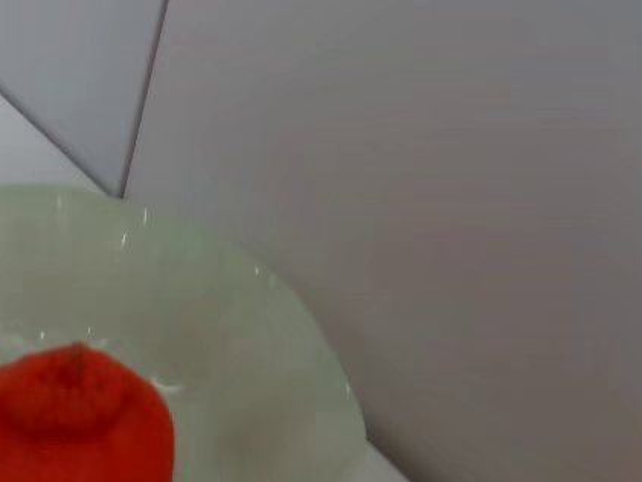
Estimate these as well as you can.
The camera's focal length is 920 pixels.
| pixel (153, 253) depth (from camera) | 41.0 cm |
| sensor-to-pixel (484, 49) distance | 32.9 cm |
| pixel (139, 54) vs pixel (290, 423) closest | Pixel (290, 423) |
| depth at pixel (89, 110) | 49.5 cm |
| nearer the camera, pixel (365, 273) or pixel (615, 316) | Pixel (615, 316) |
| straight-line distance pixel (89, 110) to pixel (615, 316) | 29.9 cm |
